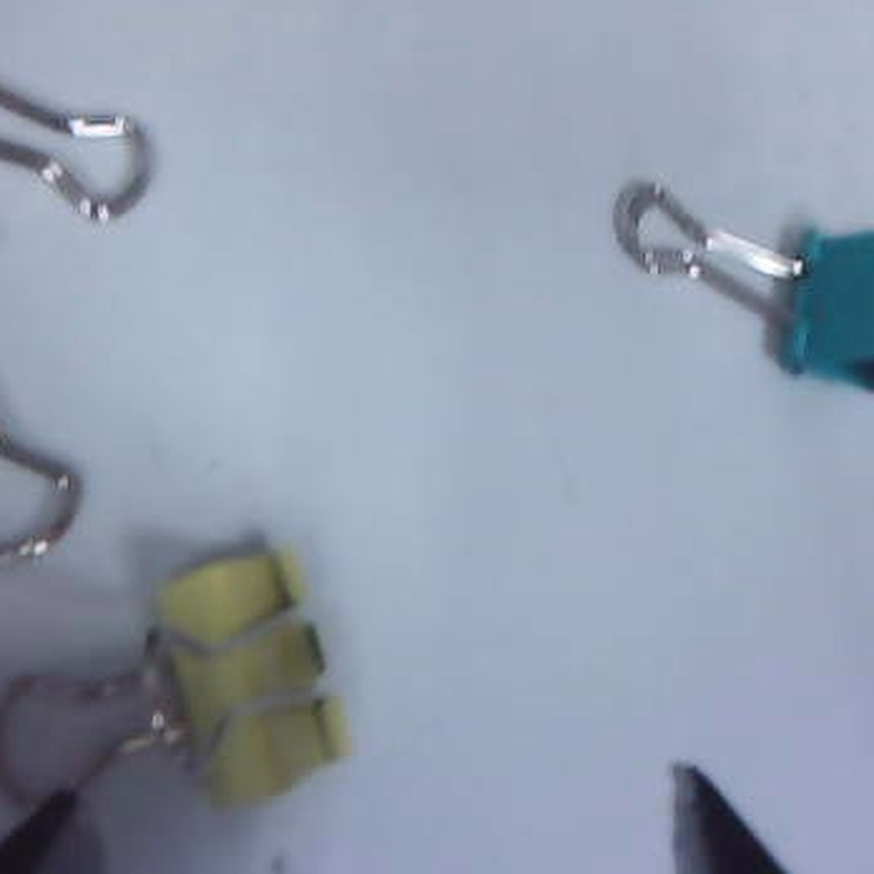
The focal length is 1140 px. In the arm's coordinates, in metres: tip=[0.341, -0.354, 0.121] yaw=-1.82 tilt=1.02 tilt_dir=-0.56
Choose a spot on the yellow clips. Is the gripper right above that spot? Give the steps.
Yellow clips: pixel (252, 674)
Going straight down, the gripper lands at: (248, 831)
Error right in the image ≈ -0.004 m
Error up in the image ≈ 0.016 m
Image right, in the arm's axes = (cos(yaw), sin(yaw)) = (cos(-1.82), sin(-1.82)) = (-0.247, -0.969)
Image up, in the arm's axes = (-sin(yaw), cos(yaw)) = (0.969, -0.247)
Move = error right × image right + error up × image up = -0.004 × (-0.247, -0.969) + 0.016 × (0.969, -0.247) = (0.016, 0.000) m
Goal = tip + move = (0.341, -0.354) + (0.016, 0.000) = (0.357, -0.354) m
Length of the move = √(0.016² + 0.000²) = 0.016 m
Lined up (within 0.02 m)? 0.016 < 0.02, so yes
